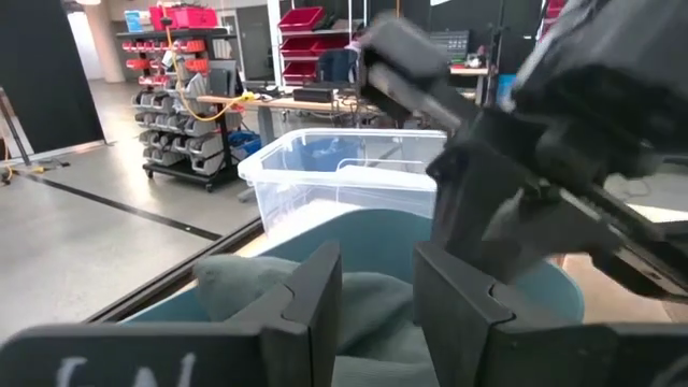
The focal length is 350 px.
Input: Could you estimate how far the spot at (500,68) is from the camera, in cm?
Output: 372.3
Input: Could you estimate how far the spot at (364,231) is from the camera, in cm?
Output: 30.1
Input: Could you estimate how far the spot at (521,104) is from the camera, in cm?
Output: 13.7
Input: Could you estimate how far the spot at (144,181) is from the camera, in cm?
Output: 312.5
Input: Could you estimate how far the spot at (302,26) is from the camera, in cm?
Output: 453.4
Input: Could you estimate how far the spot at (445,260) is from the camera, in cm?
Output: 8.8
